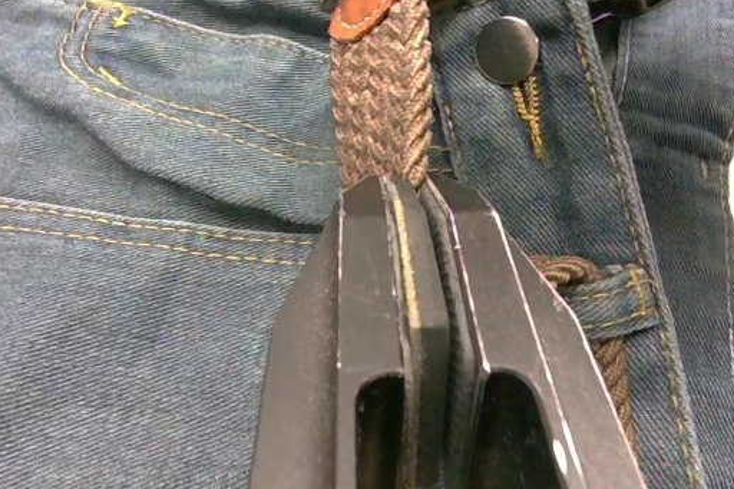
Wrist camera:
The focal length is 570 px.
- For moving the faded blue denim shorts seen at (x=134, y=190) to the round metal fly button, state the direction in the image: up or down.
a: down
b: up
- b
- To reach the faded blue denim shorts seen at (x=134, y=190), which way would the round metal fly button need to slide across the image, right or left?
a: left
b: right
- a
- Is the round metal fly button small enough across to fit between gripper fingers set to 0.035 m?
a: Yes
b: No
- a
